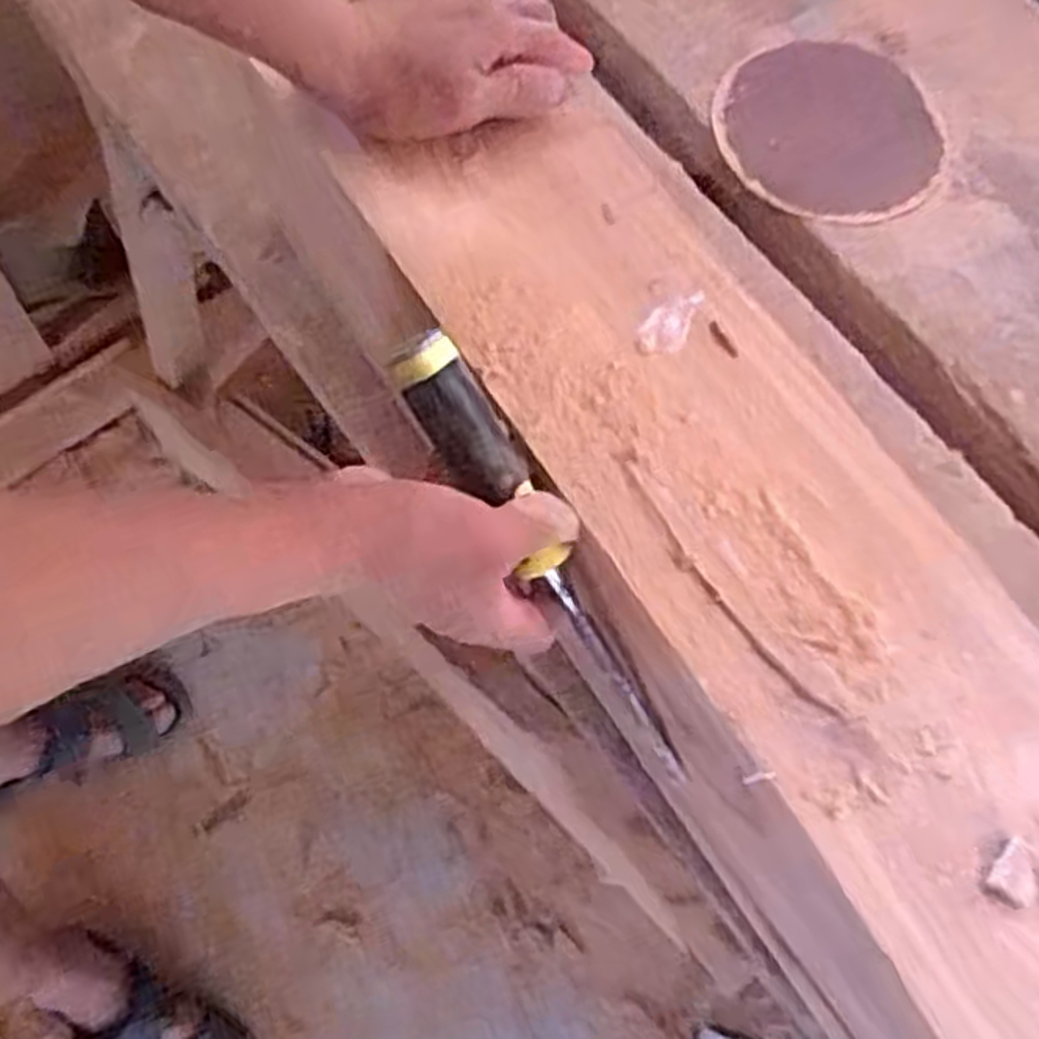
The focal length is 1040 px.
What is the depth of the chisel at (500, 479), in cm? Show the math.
Endpoints: (405, 344), (686, 777)
Real size ≈ 24.8 cm
Size in the image = √((686 - 405)² + (777 - 344)²) = 516 px
Depth = focal length · real size / size in the image = 1040 · 24.8 / 516 = 50.0 cm
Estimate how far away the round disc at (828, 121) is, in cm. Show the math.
Endpoints: (712, 131), (944, 131)
Real size ≈ 17.3 cm
Size in the image = 944 - 712 = 232 px
Depth = focal length · real size / size in the image = 1040 · 17.3 / 232 = 77.6 cm
